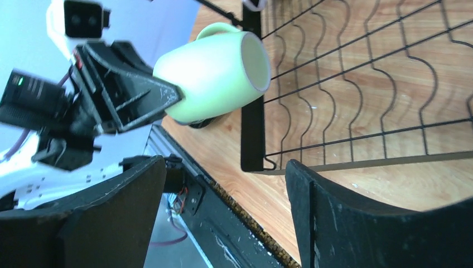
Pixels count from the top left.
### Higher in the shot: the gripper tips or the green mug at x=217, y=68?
the green mug at x=217, y=68

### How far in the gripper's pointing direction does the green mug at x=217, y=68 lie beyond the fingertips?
0.094 metres

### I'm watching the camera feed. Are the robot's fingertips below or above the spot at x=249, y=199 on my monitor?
above

